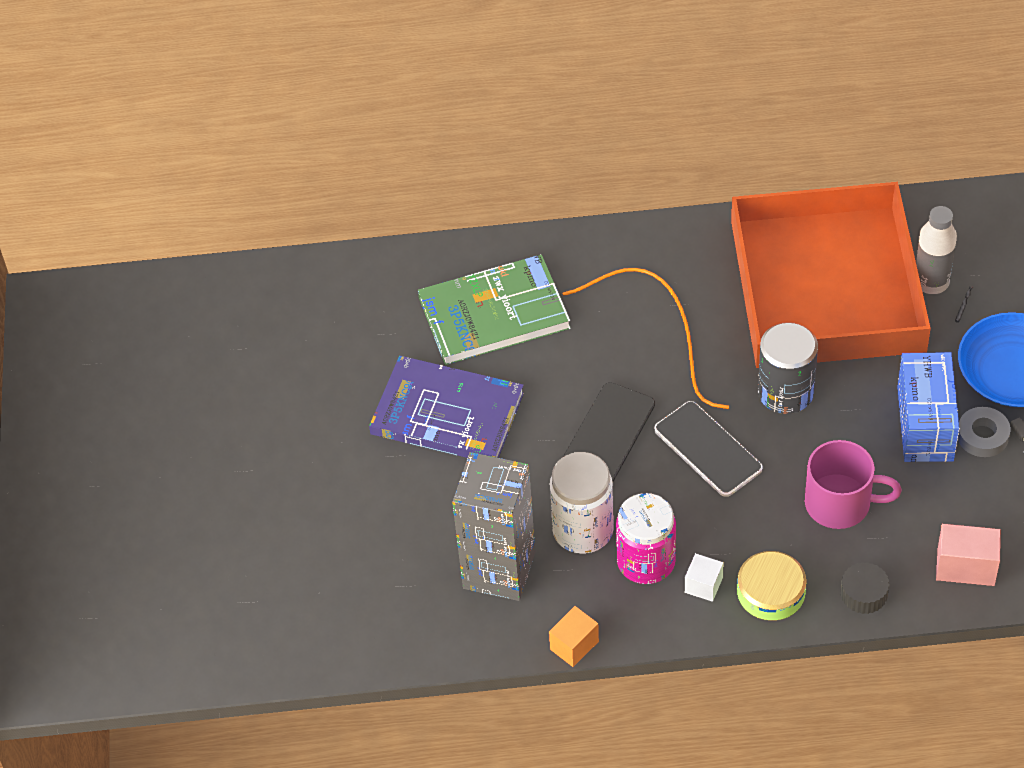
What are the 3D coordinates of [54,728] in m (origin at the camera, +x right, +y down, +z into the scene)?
(-0.564, 0.425, 3.074)

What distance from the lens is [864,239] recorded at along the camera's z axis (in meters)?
3.44

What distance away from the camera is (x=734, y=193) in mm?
4564

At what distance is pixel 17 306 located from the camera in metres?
3.45

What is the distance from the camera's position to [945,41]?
4.76 m

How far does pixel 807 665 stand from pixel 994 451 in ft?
2.83

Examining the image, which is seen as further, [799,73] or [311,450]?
[799,73]

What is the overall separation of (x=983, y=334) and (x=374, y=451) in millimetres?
825

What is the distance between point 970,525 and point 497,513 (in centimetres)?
63.1

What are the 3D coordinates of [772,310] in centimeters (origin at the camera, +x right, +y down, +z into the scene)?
(35.3, -10.0, 337.9)

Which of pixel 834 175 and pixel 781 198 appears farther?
pixel 834 175

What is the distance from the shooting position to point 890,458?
3234mm

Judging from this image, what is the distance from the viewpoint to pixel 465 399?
3.30m

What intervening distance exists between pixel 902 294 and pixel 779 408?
0.861 feet

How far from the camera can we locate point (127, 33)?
487.2 centimetres

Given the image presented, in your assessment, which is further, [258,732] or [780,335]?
[258,732]

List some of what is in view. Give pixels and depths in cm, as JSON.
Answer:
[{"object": "block", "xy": [968, 554], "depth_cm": 307.2}, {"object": "bin", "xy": [832, 269], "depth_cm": 341.5}]

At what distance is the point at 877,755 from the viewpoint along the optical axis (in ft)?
12.76
